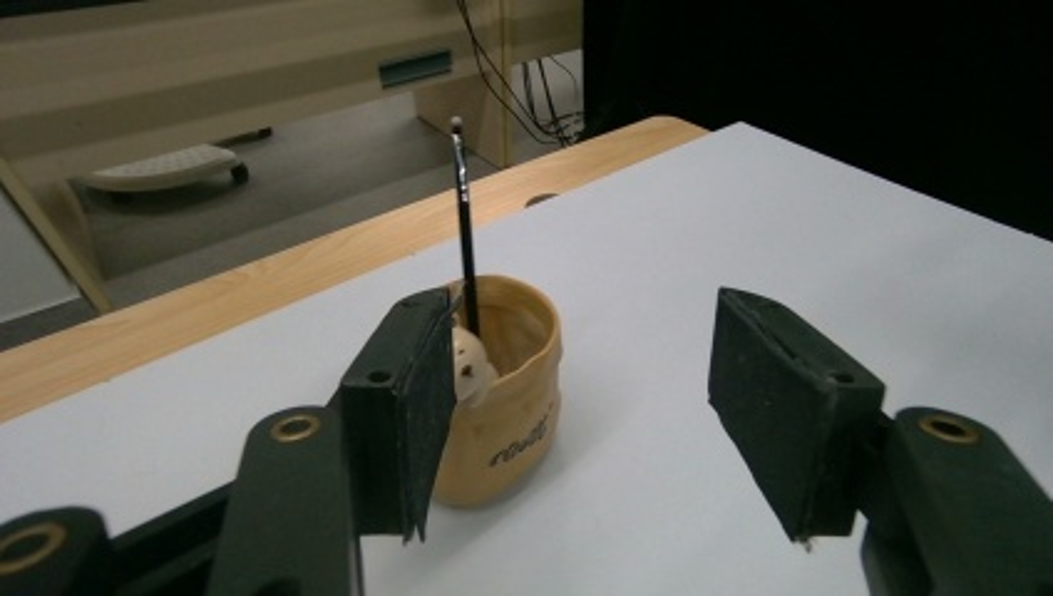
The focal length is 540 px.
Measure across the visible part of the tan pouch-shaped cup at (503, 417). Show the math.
Physical size ≈ 9.8 cm
Opposite edges: (487, 499), (530, 288)
Apparent size = √((530 - 487)² + (499 - 288)²) = 215 px
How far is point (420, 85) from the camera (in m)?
1.48
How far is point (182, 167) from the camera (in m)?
1.57
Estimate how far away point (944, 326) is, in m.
0.34
